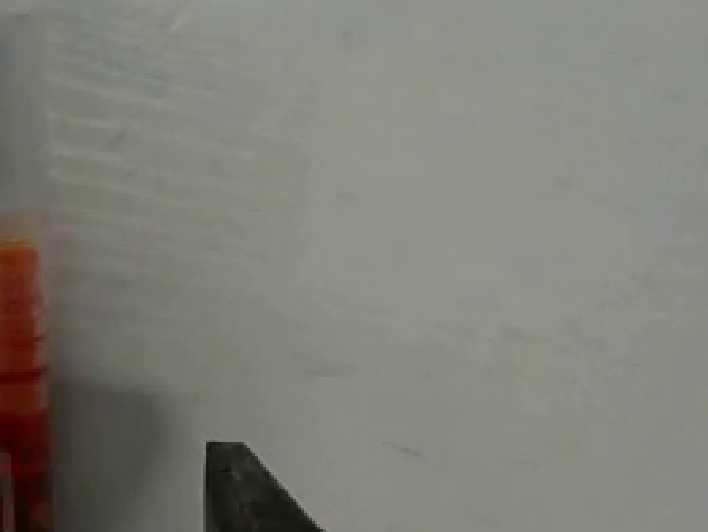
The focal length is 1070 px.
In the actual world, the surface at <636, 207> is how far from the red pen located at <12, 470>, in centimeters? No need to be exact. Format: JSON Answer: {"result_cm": 11}
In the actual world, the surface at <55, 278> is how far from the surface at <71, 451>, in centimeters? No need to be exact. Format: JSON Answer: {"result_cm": 3}
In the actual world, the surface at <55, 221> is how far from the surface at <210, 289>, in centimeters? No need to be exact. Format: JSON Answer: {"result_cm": 3}
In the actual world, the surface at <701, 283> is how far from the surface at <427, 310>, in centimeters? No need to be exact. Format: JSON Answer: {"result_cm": 5}
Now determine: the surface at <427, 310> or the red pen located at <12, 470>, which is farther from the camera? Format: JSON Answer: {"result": "surface at <427, 310>"}
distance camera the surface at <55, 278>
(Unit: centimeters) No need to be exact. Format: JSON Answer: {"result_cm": 15}
